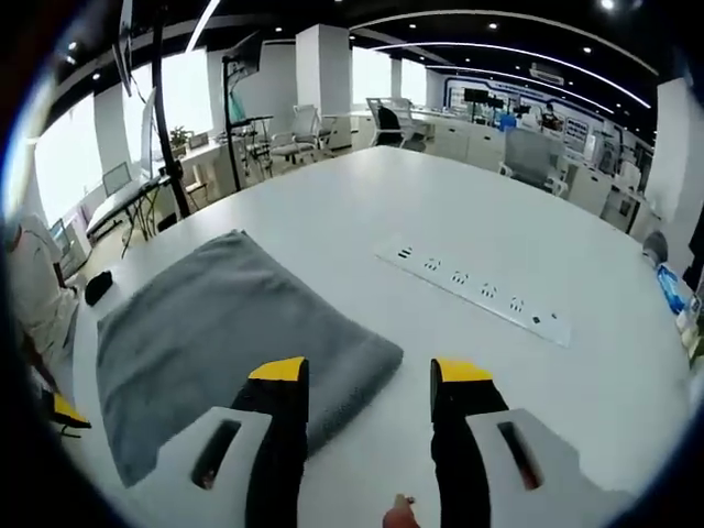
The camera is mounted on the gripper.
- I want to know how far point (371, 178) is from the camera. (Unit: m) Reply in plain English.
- The z-distance from the camera to point (371, 178) is 0.575 m.
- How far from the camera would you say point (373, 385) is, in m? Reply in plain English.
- The camera sees point (373, 385) at a depth of 0.178 m.
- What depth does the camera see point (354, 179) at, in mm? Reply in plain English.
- Point (354, 179) has a depth from the camera of 566 mm.
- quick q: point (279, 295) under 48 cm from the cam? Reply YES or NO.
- YES.
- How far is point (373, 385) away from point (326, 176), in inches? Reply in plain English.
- From point (373, 385) to point (326, 176) it is 21.4 in.
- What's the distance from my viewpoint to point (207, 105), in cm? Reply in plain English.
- The z-distance from the camera to point (207, 105) is 289.0 cm.
